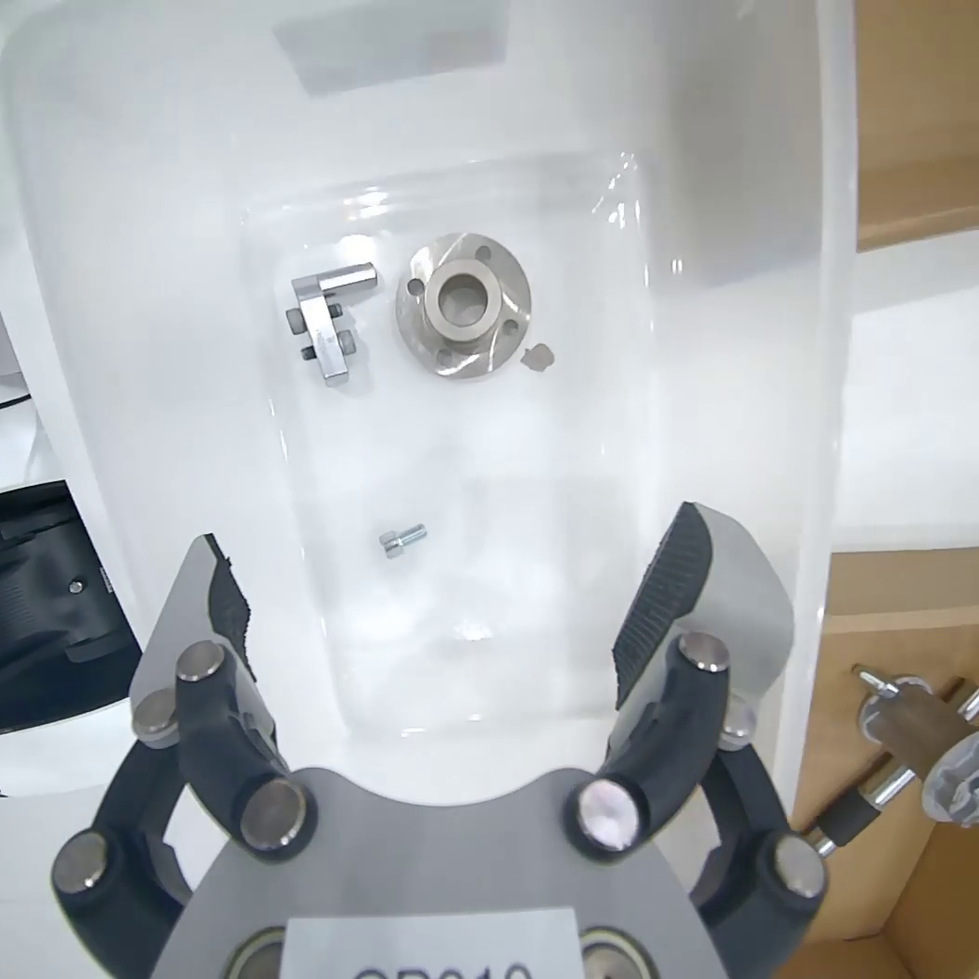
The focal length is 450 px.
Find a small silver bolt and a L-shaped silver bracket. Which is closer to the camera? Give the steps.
Small silver bolt: pixel (400, 536), depth ≈ 22.0 cm
L-shaped silver bracket: pixel (325, 320), depth ≈ 19.0 cm
Depths: 19.0 < 22.0
Closer to the camera: L-shaped silver bracket
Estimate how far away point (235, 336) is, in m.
0.199
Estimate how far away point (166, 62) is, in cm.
17.0
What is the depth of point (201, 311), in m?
0.197
